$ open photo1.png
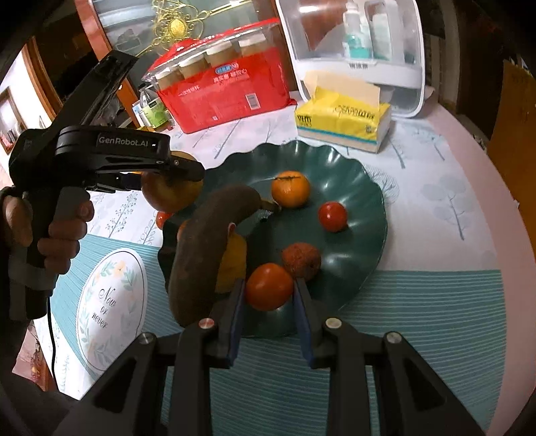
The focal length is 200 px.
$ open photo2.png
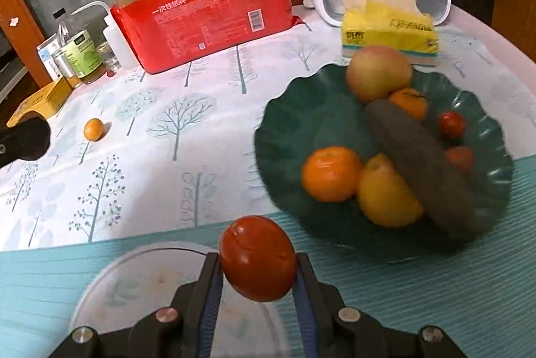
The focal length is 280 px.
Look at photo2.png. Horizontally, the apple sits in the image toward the right.
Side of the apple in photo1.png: left.
